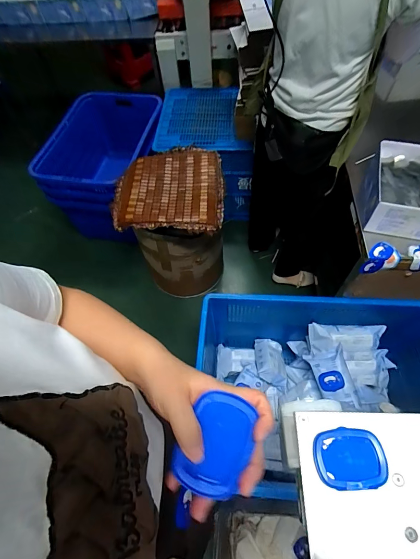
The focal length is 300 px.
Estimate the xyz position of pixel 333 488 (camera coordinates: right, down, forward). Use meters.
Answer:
(0.147, 0.249, 0.358)

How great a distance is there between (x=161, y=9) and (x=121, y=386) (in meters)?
1.742

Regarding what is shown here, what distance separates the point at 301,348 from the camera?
1252 mm

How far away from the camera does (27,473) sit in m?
0.188

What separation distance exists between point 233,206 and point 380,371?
1.083m

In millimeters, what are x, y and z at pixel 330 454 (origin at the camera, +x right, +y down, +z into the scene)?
(148, 214, 369)

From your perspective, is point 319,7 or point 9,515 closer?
point 9,515

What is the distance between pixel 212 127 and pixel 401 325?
46.94 inches

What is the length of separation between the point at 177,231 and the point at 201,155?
368 millimetres

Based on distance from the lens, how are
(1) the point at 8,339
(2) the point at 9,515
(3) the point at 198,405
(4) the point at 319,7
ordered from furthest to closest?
(4) the point at 319,7
(3) the point at 198,405
(1) the point at 8,339
(2) the point at 9,515

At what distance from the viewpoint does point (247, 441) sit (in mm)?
259

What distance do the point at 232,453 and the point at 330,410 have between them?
0.648ft

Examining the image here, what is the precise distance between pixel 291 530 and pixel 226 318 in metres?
0.722

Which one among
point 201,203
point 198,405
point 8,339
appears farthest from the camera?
point 201,203

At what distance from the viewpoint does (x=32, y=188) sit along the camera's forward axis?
192.9 cm

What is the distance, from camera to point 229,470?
25.3cm

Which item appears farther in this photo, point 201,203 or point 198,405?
point 201,203

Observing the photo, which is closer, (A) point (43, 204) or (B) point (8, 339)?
(B) point (8, 339)

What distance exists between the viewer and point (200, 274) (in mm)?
1399

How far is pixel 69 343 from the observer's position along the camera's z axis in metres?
0.260

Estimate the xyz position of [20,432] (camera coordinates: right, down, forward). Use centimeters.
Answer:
(-12.3, 10.0, 19.6)

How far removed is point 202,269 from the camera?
4.487ft

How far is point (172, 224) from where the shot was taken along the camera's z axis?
107.5 centimetres
